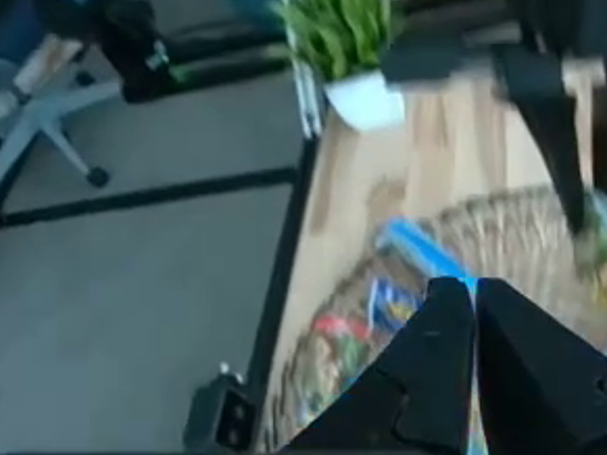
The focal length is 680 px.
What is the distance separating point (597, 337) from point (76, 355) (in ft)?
5.223

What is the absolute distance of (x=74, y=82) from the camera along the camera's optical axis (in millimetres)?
2463

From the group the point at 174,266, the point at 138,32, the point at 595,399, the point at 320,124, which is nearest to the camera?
the point at 595,399

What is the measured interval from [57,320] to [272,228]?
627 mm

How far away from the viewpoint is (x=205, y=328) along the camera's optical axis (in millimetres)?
1687

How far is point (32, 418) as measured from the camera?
174.8 cm

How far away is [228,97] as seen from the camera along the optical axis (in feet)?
7.346

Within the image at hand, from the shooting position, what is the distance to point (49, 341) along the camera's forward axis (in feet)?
6.215

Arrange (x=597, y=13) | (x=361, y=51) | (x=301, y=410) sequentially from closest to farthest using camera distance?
(x=597, y=13) < (x=301, y=410) < (x=361, y=51)

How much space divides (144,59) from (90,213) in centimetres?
142.2

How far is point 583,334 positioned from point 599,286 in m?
0.193

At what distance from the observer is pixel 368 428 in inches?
2.44

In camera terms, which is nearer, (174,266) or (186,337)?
(186,337)

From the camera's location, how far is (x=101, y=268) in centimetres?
198.4

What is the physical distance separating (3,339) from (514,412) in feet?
6.823

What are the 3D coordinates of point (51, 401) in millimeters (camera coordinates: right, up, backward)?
(-590, -414, -1760)

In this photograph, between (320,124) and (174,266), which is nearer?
(320,124)

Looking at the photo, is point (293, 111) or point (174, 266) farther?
point (293, 111)

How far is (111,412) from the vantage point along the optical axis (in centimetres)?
165.6

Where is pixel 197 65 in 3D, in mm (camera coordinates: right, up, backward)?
(-122, 193, -832)

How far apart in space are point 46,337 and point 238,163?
676mm

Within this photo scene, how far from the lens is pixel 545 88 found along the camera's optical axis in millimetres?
270

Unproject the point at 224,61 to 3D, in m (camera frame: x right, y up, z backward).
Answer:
(-0.090, 0.196, -0.817)
